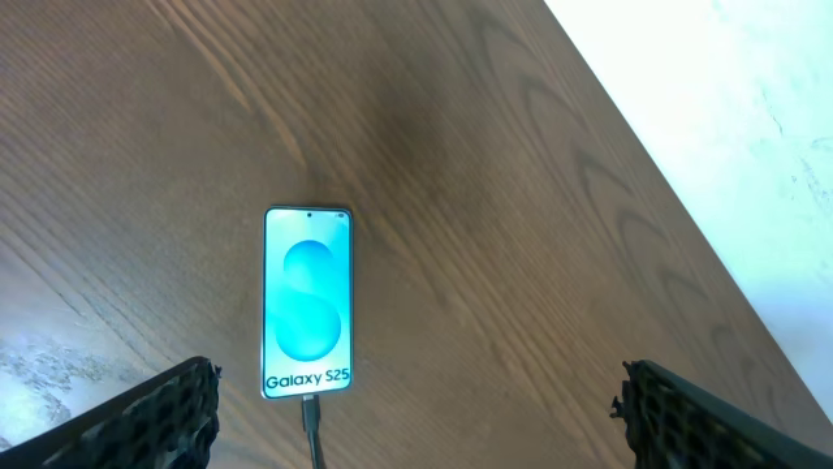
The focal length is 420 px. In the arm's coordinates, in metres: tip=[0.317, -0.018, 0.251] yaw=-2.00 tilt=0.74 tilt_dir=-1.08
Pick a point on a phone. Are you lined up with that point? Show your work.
Phone: pixel (309, 302)
Spot straight below the gripper: (255, 310)
Gap right in the image: about 0.039 m
Gap up in the image: about 0.006 m
Image right, in the arm's axes = (cos(yaw), sin(yaw)) = (cos(-2.00), sin(-2.00)) = (-0.416, -0.909)
Image up, in the arm's axes = (-sin(yaw), cos(yaw)) = (0.909, -0.416)
Move = gap right * image right + gap up * image up = 0.039 * (-0.416, -0.909) + 0.006 * (0.909, -0.416) = (-0.011, -0.038) m
Goal = tip + move = (0.317, -0.018) + (-0.011, -0.038) = (0.306, -0.056) m
Distance to move = sqrt((-0.011)^2 + (-0.038)^2) = 0.040 m
Lined up (within 0.02 m)? 0.040 >= 0.02, so no
